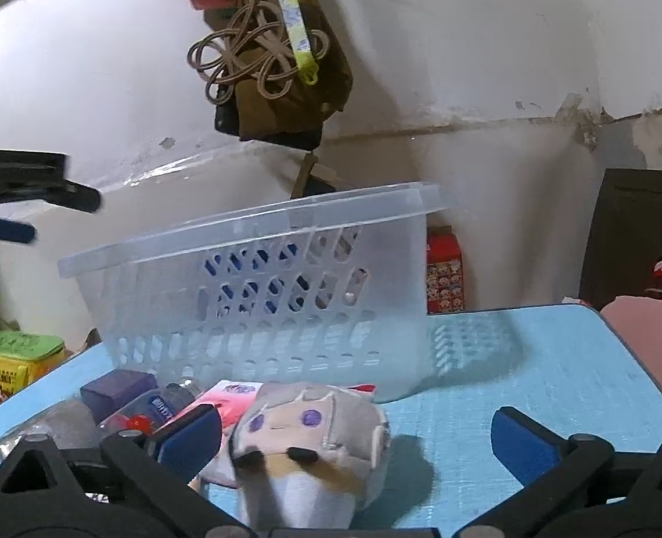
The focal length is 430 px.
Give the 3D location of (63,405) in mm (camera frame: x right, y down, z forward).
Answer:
(-172, 82, 227)

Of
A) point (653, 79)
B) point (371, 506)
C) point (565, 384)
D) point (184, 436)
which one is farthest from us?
point (653, 79)

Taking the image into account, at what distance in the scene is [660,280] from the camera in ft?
2.308

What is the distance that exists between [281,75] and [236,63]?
105mm

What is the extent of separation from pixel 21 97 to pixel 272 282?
3.955ft

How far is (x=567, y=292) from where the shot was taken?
1126mm

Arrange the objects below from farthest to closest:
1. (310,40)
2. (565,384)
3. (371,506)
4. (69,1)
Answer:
(69,1)
(310,40)
(565,384)
(371,506)

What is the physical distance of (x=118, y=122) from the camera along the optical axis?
97.4 centimetres

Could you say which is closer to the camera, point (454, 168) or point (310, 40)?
point (310, 40)

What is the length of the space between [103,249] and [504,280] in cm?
105.4

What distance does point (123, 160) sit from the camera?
993mm

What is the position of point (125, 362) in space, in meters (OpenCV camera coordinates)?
(-0.157, 0.068, 0.298)

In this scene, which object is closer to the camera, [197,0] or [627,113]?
[197,0]

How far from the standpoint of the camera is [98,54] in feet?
3.072

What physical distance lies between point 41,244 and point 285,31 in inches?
33.52

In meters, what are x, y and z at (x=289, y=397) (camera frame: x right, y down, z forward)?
(-0.018, 0.053, 0.175)

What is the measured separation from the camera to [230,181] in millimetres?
1020

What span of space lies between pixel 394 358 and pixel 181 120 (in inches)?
36.88

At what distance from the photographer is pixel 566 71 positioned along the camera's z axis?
3.298 feet

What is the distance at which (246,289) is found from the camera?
255mm

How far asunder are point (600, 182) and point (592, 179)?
2.7 cm

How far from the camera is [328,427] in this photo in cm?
15.5

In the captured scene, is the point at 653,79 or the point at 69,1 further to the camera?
the point at 69,1
